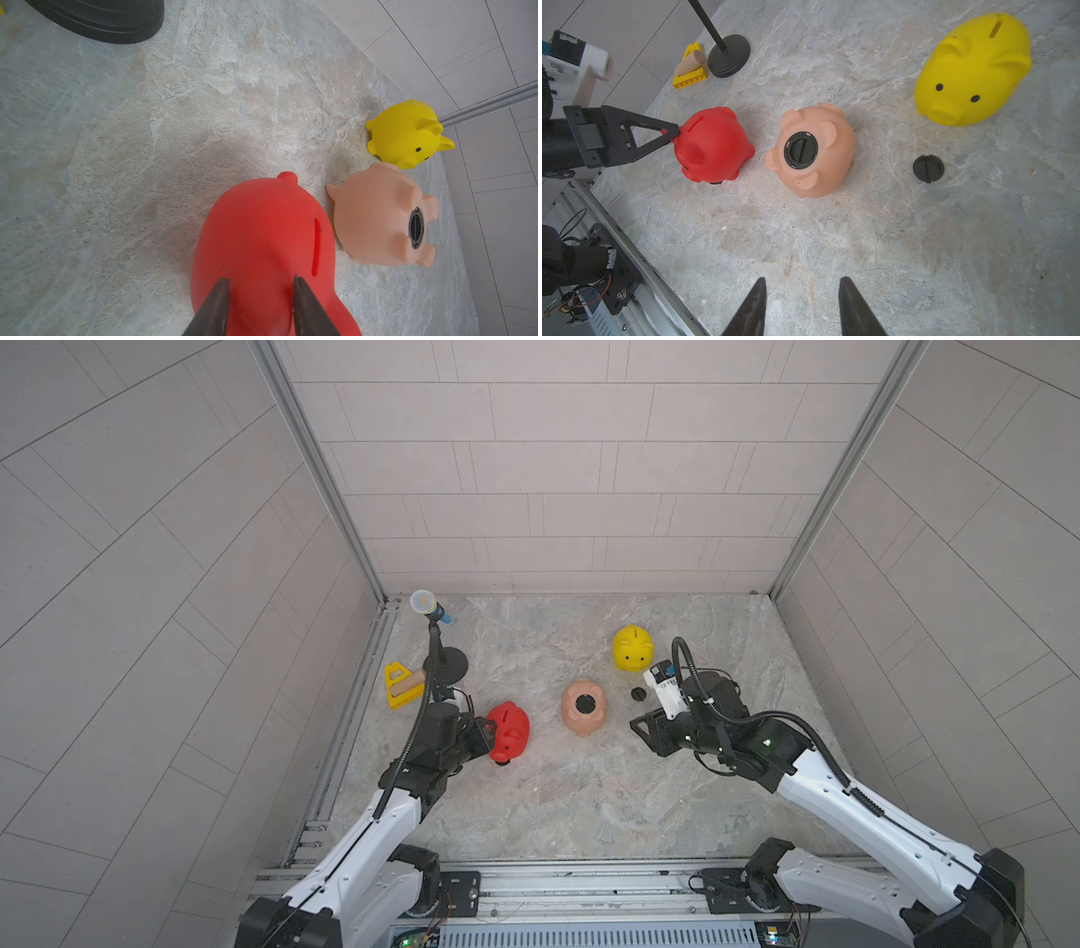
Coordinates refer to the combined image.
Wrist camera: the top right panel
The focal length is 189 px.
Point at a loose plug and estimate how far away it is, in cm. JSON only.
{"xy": [929, 168], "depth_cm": 26.2}
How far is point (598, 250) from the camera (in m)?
0.350
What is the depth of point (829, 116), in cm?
22.9
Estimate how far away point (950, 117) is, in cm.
22.9
